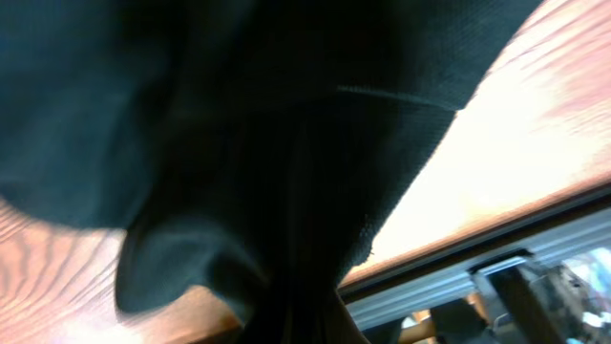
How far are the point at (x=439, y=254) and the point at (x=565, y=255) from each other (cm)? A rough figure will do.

I get 10 cm.

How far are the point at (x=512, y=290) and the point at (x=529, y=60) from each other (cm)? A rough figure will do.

I get 17 cm.

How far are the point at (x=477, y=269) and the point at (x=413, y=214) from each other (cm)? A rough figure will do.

I get 8 cm.

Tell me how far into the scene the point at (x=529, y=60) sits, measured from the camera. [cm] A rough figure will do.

Maybe 14 cm.

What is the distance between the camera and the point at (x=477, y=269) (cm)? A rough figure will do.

Estimated at 24 cm.

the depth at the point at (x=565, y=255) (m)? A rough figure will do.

0.24 m, roughly.

